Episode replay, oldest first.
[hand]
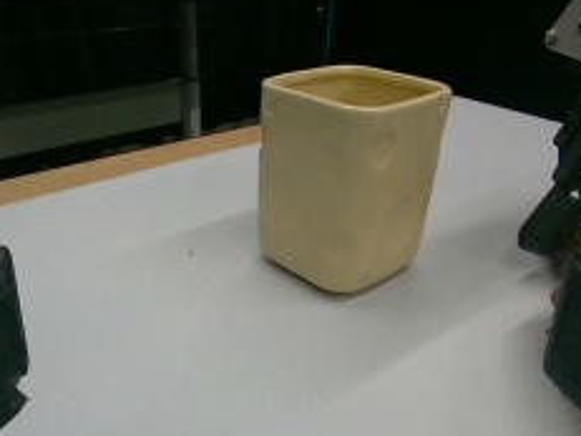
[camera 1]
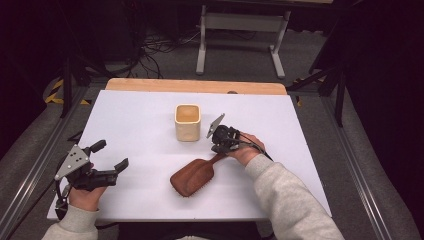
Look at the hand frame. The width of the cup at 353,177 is ten centimetres.
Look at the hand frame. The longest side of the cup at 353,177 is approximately fourteen centimetres.
